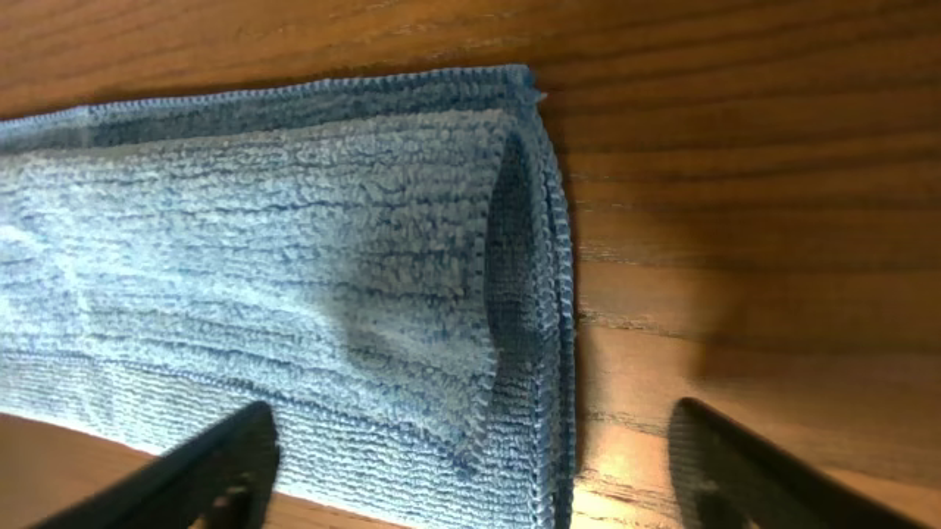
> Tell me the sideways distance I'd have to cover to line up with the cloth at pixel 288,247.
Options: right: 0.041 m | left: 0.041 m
left: 0.041 m
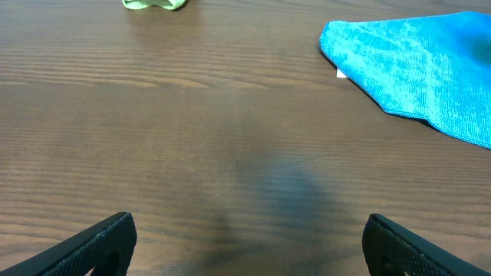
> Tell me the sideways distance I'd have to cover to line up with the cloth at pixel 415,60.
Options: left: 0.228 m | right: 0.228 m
right: 0.228 m
